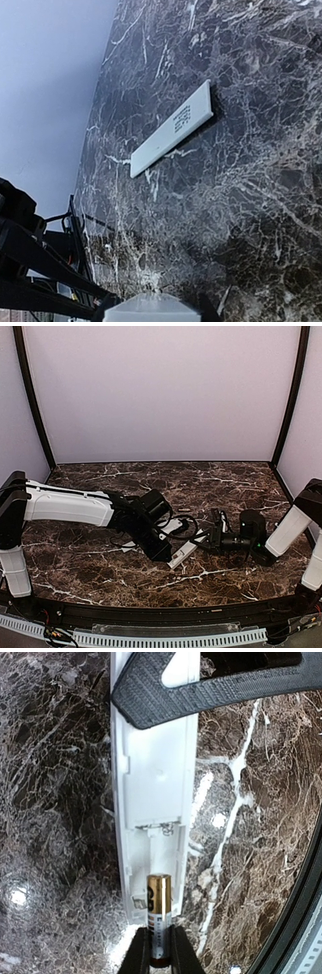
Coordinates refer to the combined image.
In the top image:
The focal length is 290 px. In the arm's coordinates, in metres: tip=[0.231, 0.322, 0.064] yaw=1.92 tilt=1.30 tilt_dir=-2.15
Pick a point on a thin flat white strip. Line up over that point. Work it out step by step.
Thin flat white strip: at (172, 129)
Spot straight below the gripper: (273, 295)
Offset right in the image ~ -0.082 m
Offset up in the image ~ 0.127 m
Image right, in the arm's axes = (cos(yaw), sin(yaw)) = (cos(1.92), sin(1.92)) = (-0.342, 0.940)
Image up, in the arm's axes = (-sin(yaw), cos(yaw)) = (-0.940, -0.342)
Move = offset right * image right + offset up * image up = -0.082 * (-0.342, 0.940) + 0.127 * (-0.940, -0.342) = (-0.091, -0.121) m
Goal = tip + move = (0.231, 0.322) + (-0.091, -0.121) = (0.140, 0.201) m
Distance to move = sqrt((-0.091)**2 + (-0.121)**2) = 0.151 m
Already lined up (within 0.02 m)? 0.151 >= 0.02, so no
